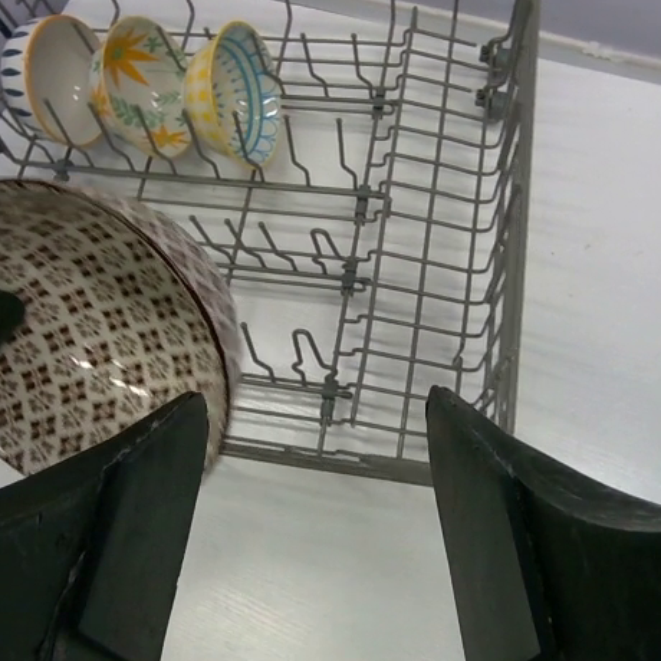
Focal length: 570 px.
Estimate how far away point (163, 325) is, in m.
0.225
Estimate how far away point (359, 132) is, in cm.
54.4
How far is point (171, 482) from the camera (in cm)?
11.7
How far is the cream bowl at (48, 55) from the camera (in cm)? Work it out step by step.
Real size ≈ 10.2 cm
Edges: (49, 16), (51, 140)
Apparent size = √((51 − 49)² + (140 − 16)²) = 124 px
Distance = focal length × real size / apparent size = 570 × 10.2 / 124 = 46.9 cm
